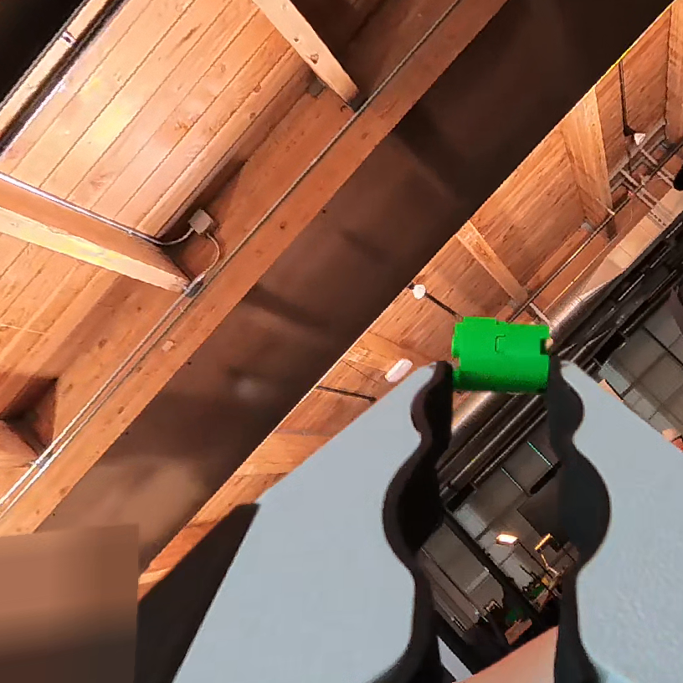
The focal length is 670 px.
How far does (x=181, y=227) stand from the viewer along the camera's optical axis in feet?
12.449

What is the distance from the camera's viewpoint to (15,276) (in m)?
3.408

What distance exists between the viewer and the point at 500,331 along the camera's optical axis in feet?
0.471

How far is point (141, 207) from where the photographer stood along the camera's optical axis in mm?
3548

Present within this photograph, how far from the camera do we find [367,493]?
0.095m

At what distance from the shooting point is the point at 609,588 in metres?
0.072

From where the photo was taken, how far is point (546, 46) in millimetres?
3150

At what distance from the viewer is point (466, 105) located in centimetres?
328.3

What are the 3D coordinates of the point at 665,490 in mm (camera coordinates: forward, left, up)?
(85, -45, -21)

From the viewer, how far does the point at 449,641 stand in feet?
3.182
